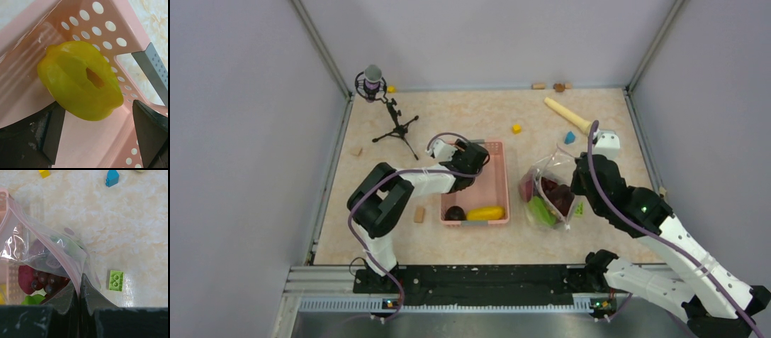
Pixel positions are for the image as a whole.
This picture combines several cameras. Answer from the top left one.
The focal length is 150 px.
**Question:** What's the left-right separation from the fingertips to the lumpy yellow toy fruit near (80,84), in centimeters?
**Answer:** Left 1.3 centimeters

